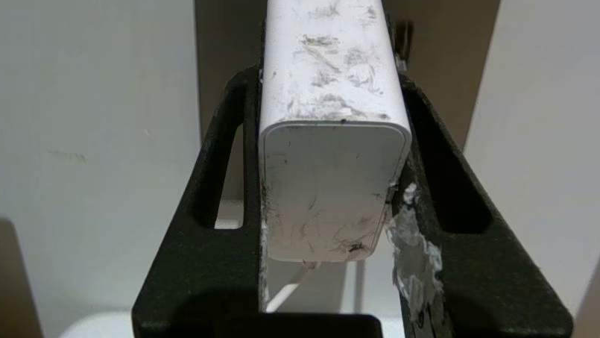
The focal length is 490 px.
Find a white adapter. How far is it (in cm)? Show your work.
Position in the image: (333, 116)
Edge pixels: (260, 121), (409, 125)
Apparent size = sqrt((409 - 260)^2 + (125 - 121)^2) = 149 px
True size: about 2.8 cm
Depth = focal length * true size / apparent size = 490 * 2.8 / 149 = 9.2 cm
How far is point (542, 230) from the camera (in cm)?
18.5
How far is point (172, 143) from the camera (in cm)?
17.9
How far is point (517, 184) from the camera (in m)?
0.176
